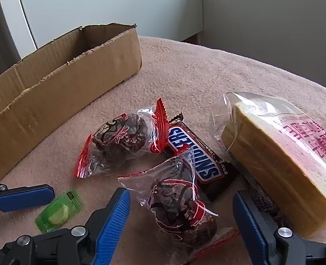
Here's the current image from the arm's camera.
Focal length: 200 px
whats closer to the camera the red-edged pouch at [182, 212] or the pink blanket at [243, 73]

red-edged pouch

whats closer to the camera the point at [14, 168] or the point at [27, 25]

point at [14, 168]

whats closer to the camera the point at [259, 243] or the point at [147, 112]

point at [259, 243]

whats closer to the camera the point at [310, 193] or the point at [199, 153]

point at [310, 193]

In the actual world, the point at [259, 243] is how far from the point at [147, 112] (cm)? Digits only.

12.6

